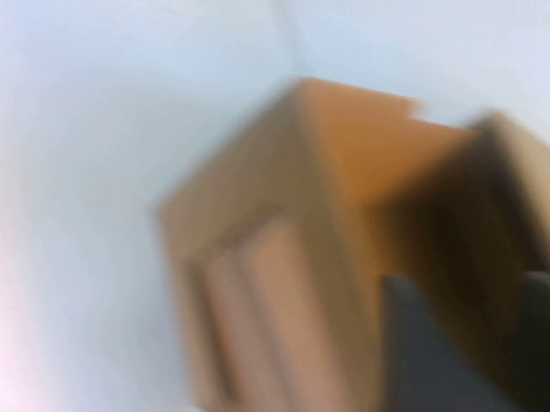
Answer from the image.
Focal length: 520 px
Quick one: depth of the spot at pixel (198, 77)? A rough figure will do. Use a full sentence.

Judging by eye, the spot at pixel (198, 77) is 51 cm from the camera.

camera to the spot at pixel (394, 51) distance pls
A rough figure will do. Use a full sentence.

The distance between the lens and the spot at pixel (394, 51) is 60 cm.

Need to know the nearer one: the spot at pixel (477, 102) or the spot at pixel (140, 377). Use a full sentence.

Depth-wise, of the spot at pixel (477, 102) and the spot at pixel (140, 377), the nearer is the spot at pixel (140, 377).

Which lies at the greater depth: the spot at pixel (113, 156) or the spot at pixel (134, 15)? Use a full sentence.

Of the spot at pixel (113, 156) and the spot at pixel (134, 15), the more distant from the viewpoint is the spot at pixel (134, 15).

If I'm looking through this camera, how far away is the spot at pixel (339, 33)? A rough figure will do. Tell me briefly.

The depth of the spot at pixel (339, 33) is 59 cm.

